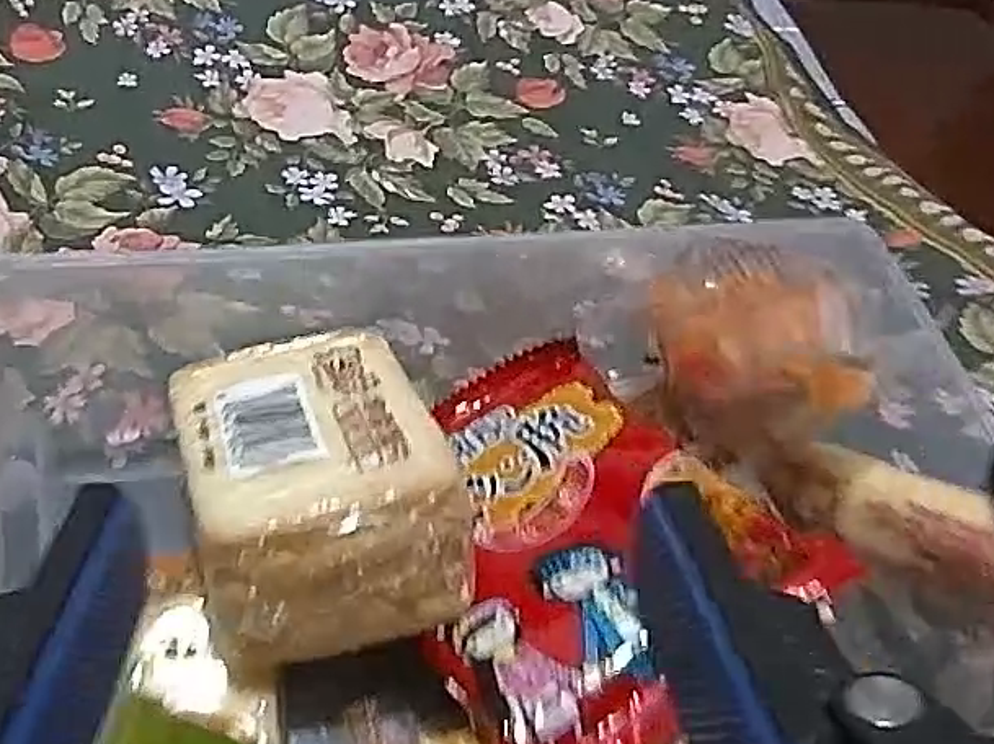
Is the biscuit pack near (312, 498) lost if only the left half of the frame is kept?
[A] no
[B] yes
[A] no

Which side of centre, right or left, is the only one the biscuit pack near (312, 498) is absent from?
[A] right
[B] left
[A] right

